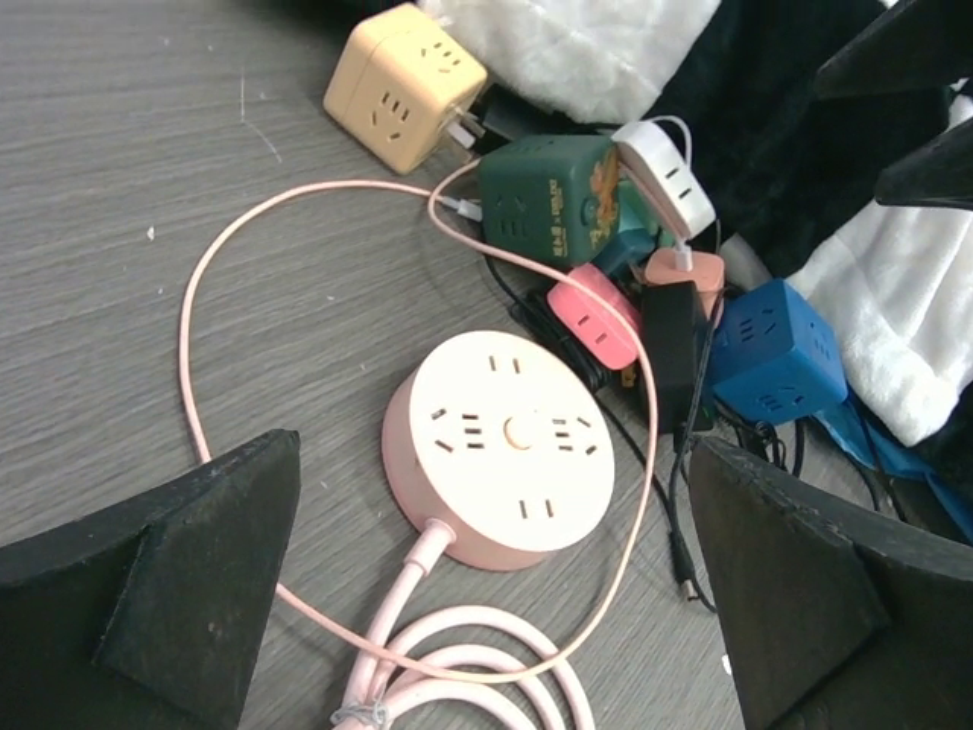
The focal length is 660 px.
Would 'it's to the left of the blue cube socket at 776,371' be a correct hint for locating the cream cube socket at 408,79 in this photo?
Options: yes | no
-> yes
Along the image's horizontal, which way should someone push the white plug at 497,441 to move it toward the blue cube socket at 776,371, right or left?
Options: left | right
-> right
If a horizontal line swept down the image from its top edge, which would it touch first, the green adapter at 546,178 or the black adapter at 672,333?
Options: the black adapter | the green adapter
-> the green adapter
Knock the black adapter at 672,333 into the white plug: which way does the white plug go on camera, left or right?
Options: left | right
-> left
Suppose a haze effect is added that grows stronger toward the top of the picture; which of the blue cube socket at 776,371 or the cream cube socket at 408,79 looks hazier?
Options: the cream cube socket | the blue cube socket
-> the cream cube socket
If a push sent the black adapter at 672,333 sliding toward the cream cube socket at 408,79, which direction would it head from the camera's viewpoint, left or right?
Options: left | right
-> left
